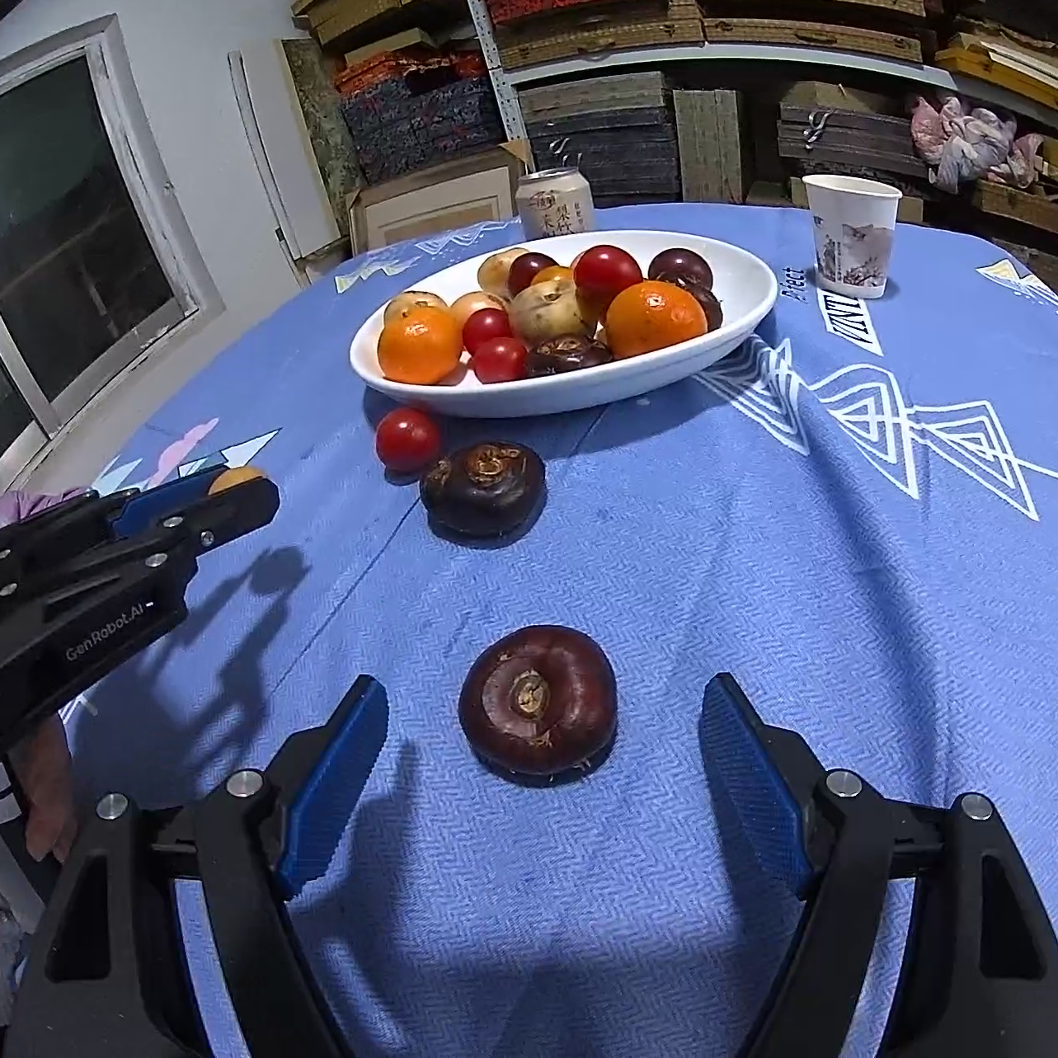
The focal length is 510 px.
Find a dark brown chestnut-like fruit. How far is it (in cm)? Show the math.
Location: (537, 706)
Opposite edges: (459, 700), (616, 700)
Apparent size = 616 - 459 = 157 px
Real size: about 4.1 cm
Depth = focal length * real size / apparent size = 510 * 4.1 / 157 = 13.3 cm
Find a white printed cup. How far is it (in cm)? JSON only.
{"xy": [853, 211], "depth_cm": 23.2}
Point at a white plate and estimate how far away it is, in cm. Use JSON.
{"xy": [743, 281], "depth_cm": 26.2}
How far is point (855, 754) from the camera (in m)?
0.11
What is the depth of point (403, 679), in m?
0.16
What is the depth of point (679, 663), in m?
0.14
